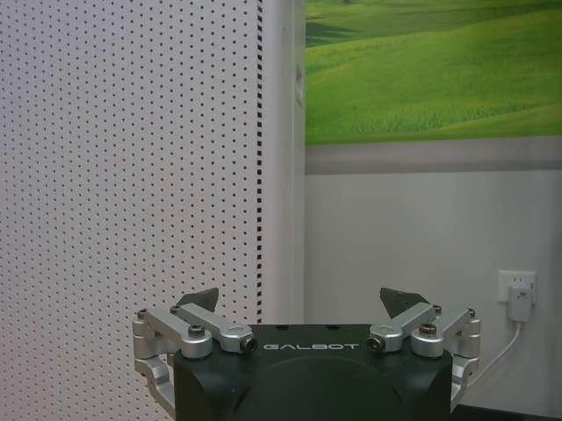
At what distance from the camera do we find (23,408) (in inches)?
24.81

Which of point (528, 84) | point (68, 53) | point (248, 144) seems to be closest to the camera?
point (248, 144)

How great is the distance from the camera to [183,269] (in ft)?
1.77

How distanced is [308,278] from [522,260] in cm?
56.3

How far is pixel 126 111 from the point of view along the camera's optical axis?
548 mm

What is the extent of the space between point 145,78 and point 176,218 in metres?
0.23

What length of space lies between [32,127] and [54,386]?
0.46 metres

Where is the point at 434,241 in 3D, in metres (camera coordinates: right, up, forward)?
(0.412, -0.065, 0.936)

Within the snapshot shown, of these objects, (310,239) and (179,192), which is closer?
(179,192)

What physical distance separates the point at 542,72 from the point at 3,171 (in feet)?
3.93

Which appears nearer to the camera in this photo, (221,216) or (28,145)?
(221,216)

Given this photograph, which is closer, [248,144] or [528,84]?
[248,144]

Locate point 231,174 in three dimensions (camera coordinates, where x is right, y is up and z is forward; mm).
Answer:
(-76, 64, 515)

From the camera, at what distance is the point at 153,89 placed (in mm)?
536

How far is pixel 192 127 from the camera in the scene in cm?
52.4

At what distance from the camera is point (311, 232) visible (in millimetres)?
1019

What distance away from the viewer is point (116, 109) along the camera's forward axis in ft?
1.81

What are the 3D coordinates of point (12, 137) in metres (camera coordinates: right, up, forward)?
(-0.475, 0.142, 0.602)

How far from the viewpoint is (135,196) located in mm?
552

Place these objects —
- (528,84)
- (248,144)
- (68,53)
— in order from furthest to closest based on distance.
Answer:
1. (528,84)
2. (68,53)
3. (248,144)

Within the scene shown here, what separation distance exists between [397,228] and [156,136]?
68.2 cm

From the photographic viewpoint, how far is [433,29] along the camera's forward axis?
0.90 m

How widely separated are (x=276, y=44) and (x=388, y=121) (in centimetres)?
52.8
